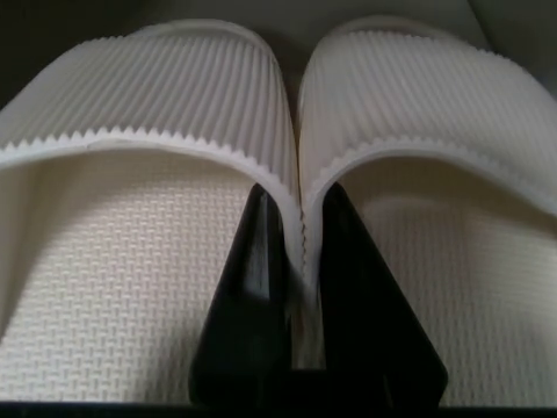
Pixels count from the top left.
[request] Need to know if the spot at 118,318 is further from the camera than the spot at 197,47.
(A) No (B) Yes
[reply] A
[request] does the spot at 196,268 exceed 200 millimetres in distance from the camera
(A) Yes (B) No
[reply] B
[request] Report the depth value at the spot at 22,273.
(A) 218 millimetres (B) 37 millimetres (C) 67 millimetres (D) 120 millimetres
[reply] D
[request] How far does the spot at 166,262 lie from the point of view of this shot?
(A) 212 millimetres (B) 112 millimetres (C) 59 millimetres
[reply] B
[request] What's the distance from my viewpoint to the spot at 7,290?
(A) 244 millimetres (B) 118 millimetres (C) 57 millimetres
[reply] B
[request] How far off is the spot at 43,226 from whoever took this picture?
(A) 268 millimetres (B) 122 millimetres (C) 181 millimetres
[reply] B
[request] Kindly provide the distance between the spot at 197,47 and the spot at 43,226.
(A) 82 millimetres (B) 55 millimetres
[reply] A
